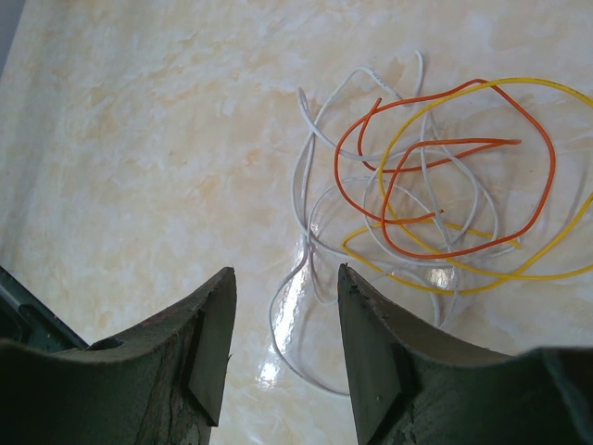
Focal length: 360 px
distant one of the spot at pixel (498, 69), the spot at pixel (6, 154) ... the spot at pixel (6, 154)
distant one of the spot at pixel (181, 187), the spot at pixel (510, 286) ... the spot at pixel (181, 187)
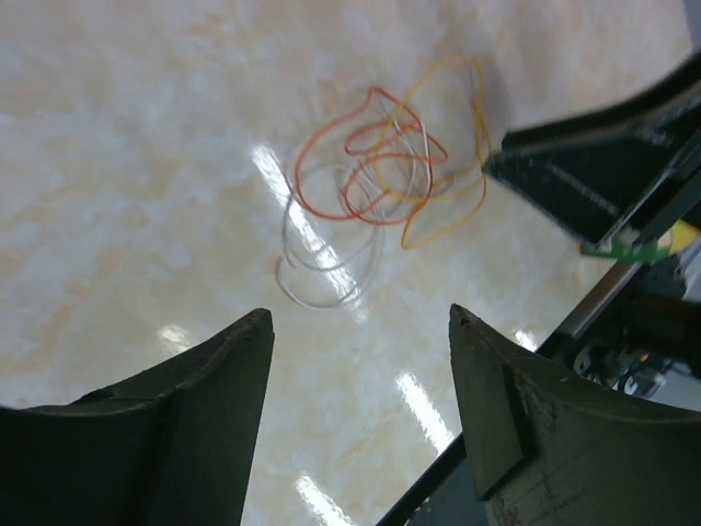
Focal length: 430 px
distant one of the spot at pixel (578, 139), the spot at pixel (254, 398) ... the spot at pixel (578, 139)
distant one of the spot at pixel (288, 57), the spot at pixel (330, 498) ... the spot at pixel (330, 498)
